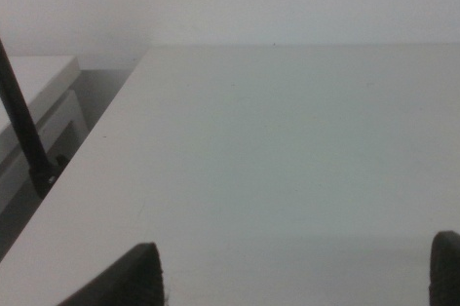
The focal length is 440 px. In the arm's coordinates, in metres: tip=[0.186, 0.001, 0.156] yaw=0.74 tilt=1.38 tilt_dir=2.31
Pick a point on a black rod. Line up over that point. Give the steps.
Black rod: at (14, 96)
Where the gripper would land: below the picture
Gap right in the picture ≈ -0.247 m
Gap up in the picture ≈ 0.288 m
Picture right, in the arm's axes = (cos(yaw), sin(yaw)) = (cos(0.74), sin(0.74)) = (0.738, 0.674)
Picture up, in the arm's axes = (-sin(yaw), cos(yaw)) = (-0.674, 0.738)
Move = gap right × picture right + gap up × picture up = -0.247 × (0.738, 0.674) + 0.288 × (-0.674, 0.738) = (-0.376, 0.046) m
New position = tip + move = (0.186, 0.001) + (-0.376, 0.046) = (-0.190, 0.047) m
Length of the move = √((-0.376)² + 0.046²) = 0.379 m
Lined up already (within 0.02 m)? 0.379 ≥ 0.02, so no
